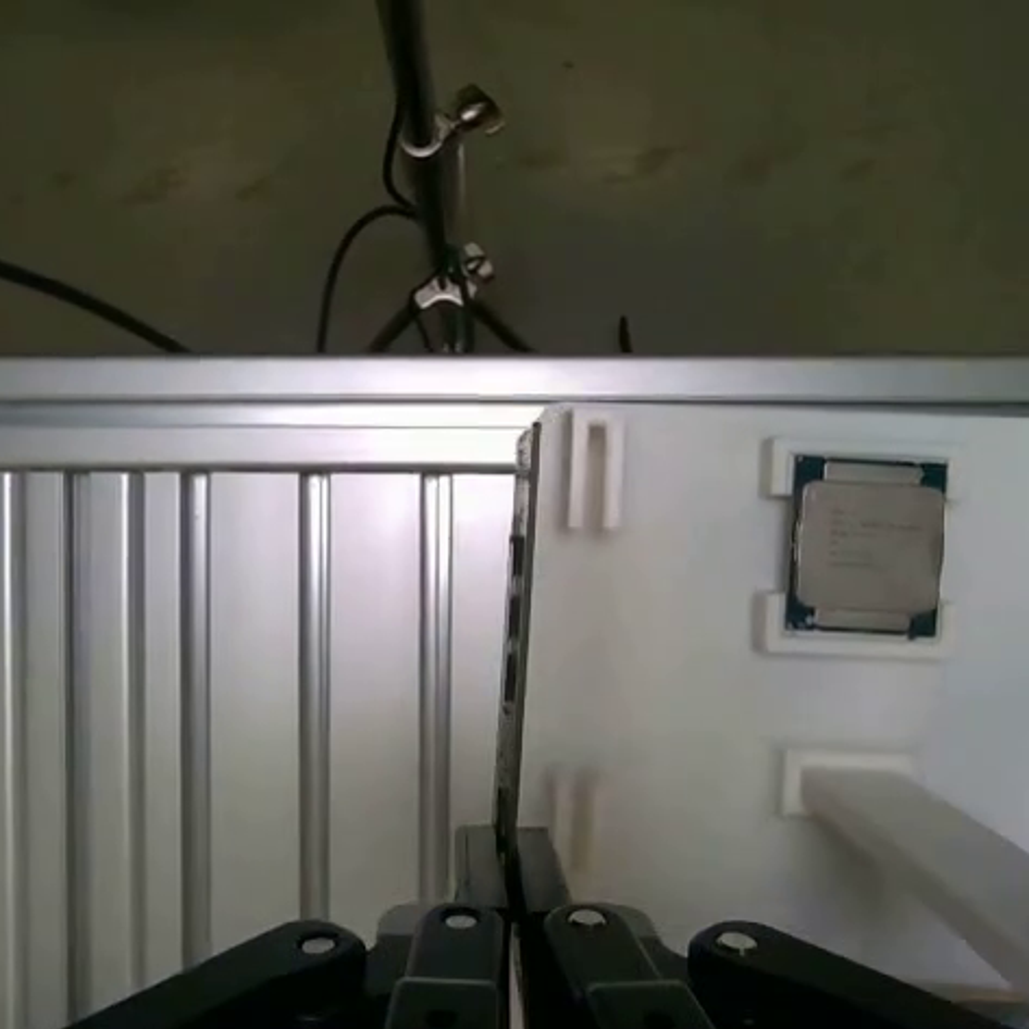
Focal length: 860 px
the processor chip how wide
Use millimetres. Tell me briefly.
Answer: roughly 44mm
Depth of the processor chip from the viewer, in millimetres? Answer in a sentence.
Answer: Its depth is about 251mm.
